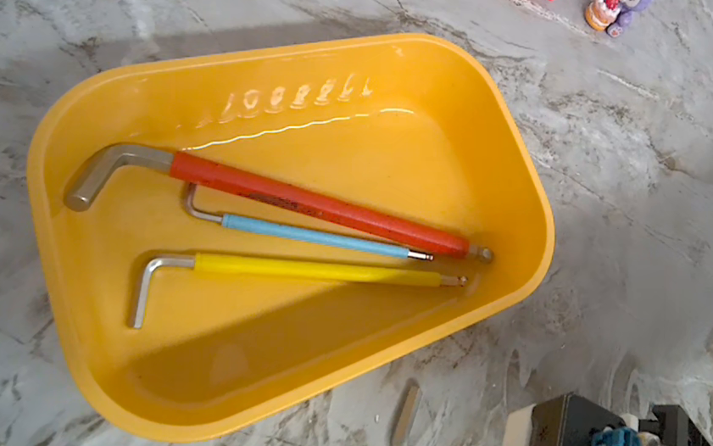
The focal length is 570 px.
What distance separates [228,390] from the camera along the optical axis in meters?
0.309

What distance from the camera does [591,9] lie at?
46.3cm

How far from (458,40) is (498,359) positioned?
0.225 m

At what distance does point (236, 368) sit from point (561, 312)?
8.13 inches

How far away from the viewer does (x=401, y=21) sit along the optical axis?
1.370ft

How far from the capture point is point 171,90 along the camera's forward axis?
30.5cm

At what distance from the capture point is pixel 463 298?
349mm

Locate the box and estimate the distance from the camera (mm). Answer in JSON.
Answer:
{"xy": [381, 151], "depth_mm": 373}

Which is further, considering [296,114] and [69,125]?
[296,114]

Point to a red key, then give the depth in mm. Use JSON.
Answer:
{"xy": [319, 204], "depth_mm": 339}

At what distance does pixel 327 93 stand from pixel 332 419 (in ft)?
0.575

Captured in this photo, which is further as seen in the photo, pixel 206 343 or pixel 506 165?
pixel 506 165

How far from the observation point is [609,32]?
472 mm

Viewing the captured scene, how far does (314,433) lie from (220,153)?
153 millimetres

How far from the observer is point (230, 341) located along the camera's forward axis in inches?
12.49

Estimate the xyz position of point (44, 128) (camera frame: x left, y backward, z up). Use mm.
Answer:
(127, -267, 39)

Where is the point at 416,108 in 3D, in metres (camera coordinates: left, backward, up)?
(-0.043, -0.382, 0.073)

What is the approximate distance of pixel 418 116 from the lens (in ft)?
1.260

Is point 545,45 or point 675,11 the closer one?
point 545,45
